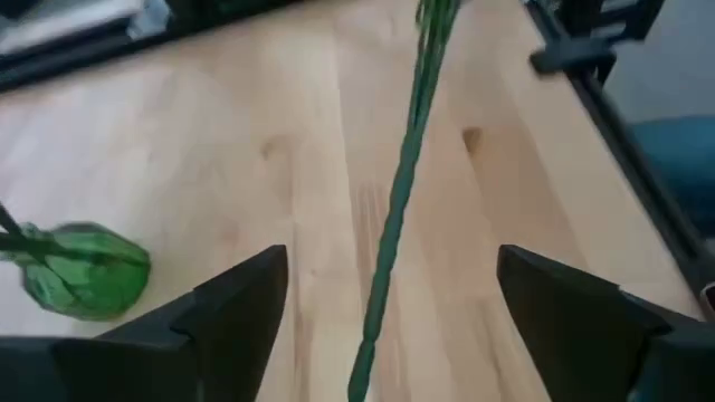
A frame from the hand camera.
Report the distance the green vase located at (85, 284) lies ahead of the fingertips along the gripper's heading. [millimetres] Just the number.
118
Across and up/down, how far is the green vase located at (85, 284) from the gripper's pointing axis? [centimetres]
20.2 left, then 8.2 down
